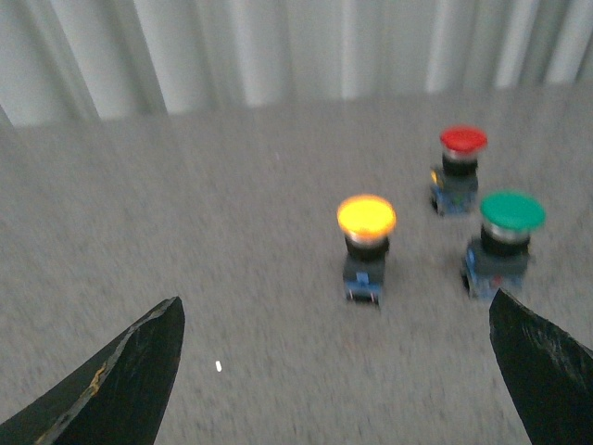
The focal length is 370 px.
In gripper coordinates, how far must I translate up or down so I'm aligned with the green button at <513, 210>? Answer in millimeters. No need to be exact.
Down by 39 millimetres

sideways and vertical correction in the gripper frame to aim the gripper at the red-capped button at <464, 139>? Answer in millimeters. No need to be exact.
Right by 134 millimetres, down by 21 millimetres

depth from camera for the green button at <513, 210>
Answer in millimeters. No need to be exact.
Approximately 236 millimetres

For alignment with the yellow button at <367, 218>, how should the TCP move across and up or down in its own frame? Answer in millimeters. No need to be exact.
Right by 38 millimetres, down by 46 millimetres

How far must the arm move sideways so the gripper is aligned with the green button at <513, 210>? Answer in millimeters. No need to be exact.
Right by 131 millimetres

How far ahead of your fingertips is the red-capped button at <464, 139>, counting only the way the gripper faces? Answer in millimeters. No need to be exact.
Approximately 229 millimetres

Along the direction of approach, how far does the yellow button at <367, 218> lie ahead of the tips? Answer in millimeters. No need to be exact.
Approximately 135 millimetres

